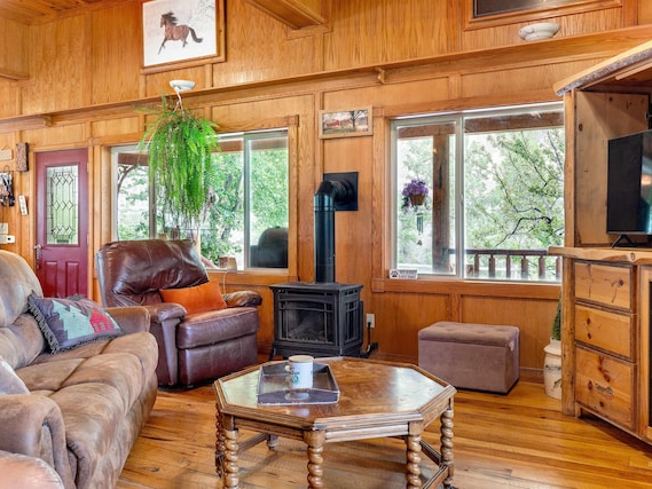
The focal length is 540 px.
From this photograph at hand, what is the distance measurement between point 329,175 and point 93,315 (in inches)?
90.9

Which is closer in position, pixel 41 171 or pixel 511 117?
pixel 511 117

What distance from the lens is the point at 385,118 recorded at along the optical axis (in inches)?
174

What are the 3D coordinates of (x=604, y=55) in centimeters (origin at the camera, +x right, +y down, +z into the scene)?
(191, -130, 367)

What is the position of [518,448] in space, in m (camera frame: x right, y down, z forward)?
(0.95, 1.01, 2.65)

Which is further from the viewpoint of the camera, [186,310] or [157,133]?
[157,133]

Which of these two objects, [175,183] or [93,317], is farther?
[175,183]

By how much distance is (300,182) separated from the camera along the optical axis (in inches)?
189

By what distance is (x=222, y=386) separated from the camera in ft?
7.43

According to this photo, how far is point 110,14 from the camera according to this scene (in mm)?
5861

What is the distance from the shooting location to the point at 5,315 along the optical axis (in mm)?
2661

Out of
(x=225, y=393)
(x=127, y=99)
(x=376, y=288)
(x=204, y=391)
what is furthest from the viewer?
(x=127, y=99)

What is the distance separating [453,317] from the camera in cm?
419

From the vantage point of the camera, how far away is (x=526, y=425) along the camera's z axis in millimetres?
2974

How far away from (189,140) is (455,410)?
128 inches

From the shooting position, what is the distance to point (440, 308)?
167 inches

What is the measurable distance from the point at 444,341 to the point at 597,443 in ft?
3.73

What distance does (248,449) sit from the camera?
2565 mm

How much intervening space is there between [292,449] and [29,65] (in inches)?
233

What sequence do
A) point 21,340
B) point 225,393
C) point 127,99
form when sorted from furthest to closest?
point 127,99 → point 21,340 → point 225,393

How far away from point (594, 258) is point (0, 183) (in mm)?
6597

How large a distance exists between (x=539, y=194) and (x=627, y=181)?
107 centimetres

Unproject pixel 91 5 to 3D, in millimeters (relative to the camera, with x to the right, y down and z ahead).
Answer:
(-2565, -2617, 5952)
